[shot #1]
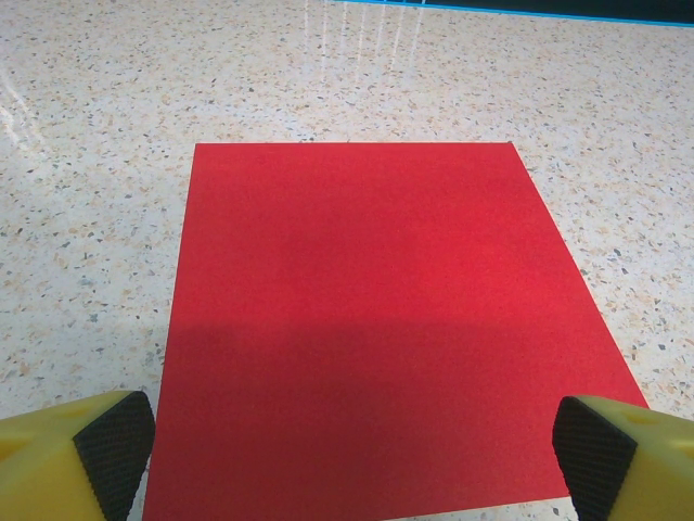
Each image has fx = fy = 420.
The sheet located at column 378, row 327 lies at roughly 18.0 cm from the camera.
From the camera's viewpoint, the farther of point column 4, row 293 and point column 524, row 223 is point column 524, row 223.
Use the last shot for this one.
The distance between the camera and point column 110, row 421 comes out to 7.7 cm.
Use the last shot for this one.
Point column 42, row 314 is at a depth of 17.0 cm.
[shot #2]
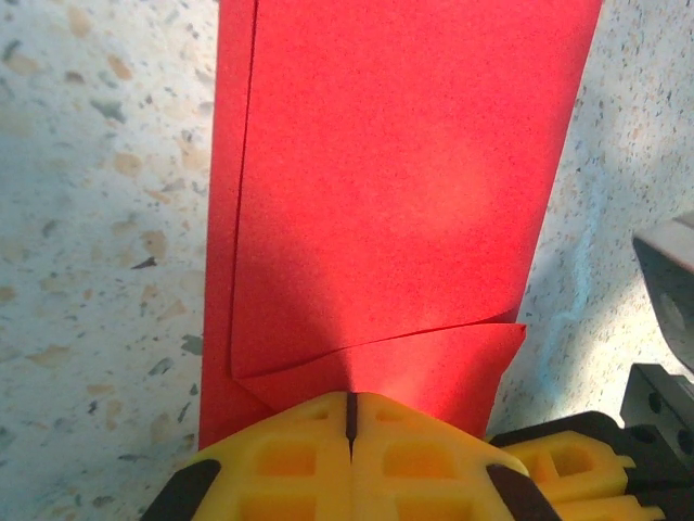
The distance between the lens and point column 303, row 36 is 6.5 cm.
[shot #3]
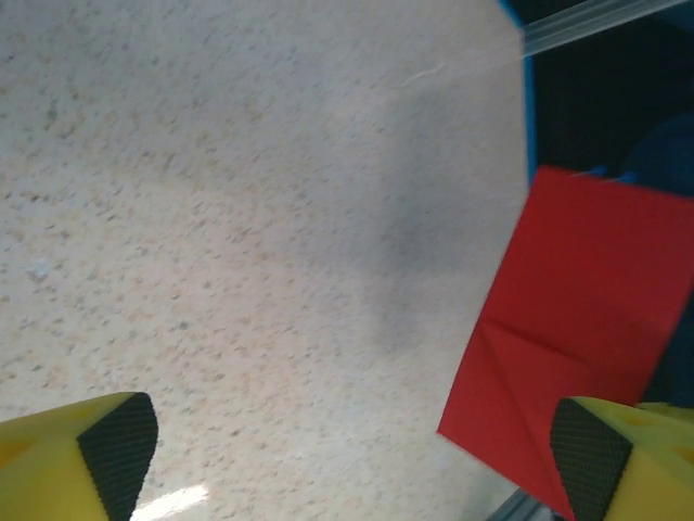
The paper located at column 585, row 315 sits 23.3 cm from the camera.
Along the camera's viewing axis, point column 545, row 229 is 24.6 cm out.
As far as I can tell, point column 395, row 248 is 38.9 cm from the camera.
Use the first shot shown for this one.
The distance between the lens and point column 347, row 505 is 13.9 cm.
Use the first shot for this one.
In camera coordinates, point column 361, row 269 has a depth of 19.6 cm.
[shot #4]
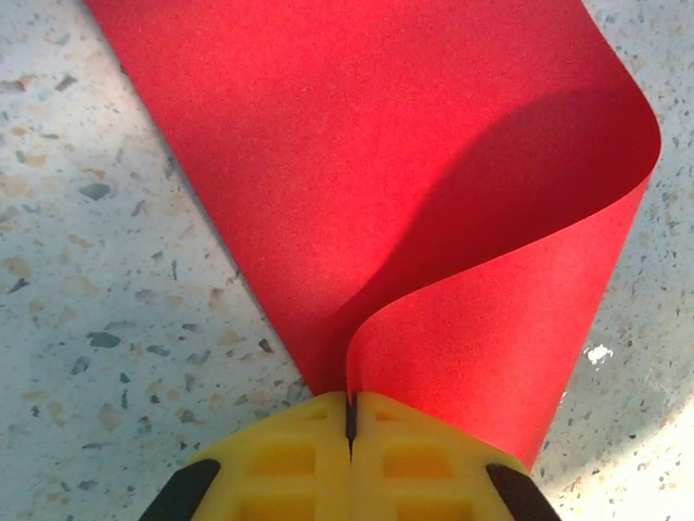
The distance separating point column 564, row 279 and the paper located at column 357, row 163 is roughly 6.2 cm.
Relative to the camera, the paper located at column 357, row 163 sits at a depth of 8.8 cm.
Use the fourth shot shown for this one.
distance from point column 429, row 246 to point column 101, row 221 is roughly 6.6 cm
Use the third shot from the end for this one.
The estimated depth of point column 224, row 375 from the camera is 7.3 cm.
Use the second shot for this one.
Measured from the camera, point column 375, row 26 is 7.2 cm away.
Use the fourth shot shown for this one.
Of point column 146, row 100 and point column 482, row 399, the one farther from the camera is point column 482, row 399.
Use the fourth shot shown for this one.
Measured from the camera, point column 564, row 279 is 10.8 cm away.
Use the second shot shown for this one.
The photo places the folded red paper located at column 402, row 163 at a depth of 8.4 cm.
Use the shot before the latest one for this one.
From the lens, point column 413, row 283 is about 40.9 cm away.
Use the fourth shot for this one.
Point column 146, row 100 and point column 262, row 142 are 2.1 cm apart.
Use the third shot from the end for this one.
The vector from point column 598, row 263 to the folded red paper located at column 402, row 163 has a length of 12.0 cm.
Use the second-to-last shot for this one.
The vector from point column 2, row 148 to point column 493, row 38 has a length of 62.3 cm.
